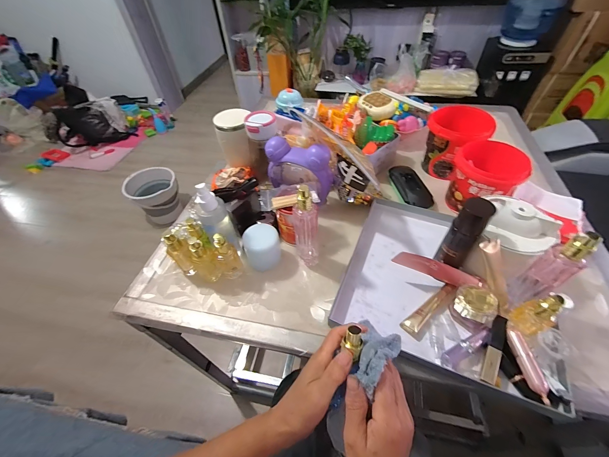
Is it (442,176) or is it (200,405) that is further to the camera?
(200,405)

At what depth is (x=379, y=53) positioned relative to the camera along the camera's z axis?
5.453 feet

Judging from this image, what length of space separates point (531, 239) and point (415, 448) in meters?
0.397

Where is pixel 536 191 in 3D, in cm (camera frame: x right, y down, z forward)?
(44.0, -6.9, 50.2)

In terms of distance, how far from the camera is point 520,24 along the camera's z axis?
1368 mm

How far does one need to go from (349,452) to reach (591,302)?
18.53 inches

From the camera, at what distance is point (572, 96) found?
1.421 metres

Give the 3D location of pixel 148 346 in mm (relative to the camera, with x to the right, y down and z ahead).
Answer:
(-595, 451, 1029)

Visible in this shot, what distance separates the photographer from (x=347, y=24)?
1567mm

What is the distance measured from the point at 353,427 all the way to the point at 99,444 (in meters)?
0.559

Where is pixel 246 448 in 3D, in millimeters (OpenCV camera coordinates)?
(-57, 220, 270)

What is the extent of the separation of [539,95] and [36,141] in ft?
10.690

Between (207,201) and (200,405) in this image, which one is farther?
(200,405)

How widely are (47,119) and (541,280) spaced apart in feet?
8.838

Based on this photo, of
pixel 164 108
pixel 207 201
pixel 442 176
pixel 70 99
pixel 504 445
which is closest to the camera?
pixel 207 201

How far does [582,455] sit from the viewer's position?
2.298 feet

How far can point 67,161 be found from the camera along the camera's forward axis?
1820mm

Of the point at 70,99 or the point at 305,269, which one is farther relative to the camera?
the point at 70,99

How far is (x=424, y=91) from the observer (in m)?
1.602

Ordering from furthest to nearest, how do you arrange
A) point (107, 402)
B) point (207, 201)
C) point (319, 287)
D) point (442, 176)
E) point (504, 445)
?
point (107, 402) → point (504, 445) → point (442, 176) → point (319, 287) → point (207, 201)

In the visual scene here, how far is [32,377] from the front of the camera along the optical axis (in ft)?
3.484

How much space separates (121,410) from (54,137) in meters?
1.986

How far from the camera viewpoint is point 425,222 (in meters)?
0.548
